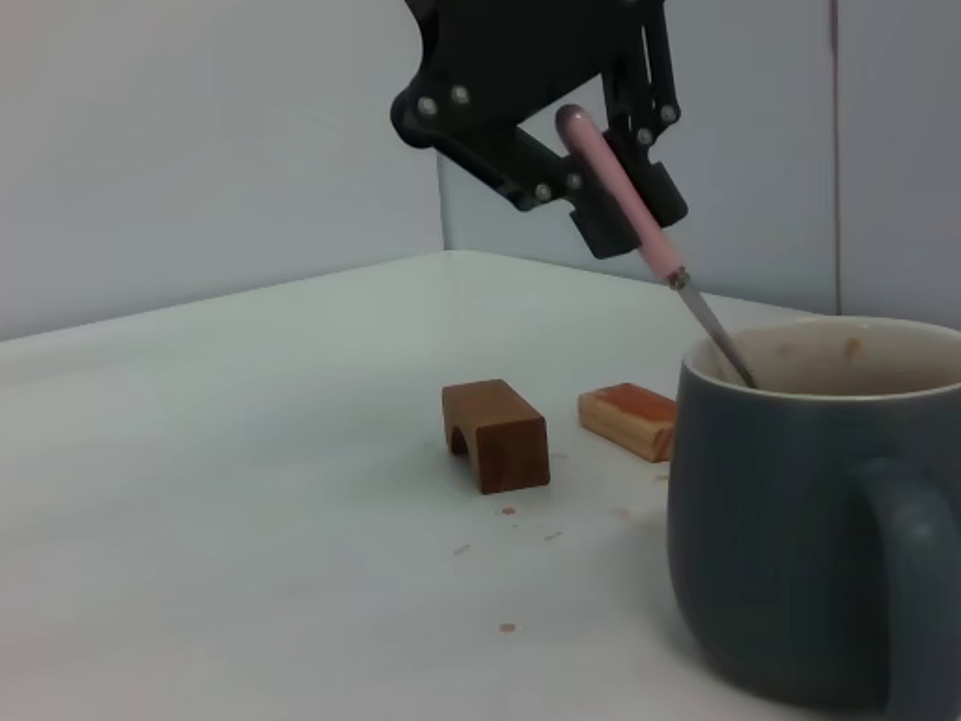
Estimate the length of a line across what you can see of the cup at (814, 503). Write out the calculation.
True size: about 11.4 cm
Edge pixels: (814, 320), (814, 705)
Size in the image = 705 - 320 = 385 px
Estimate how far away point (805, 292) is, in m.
0.684
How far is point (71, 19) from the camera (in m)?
0.812
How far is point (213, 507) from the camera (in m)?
0.475
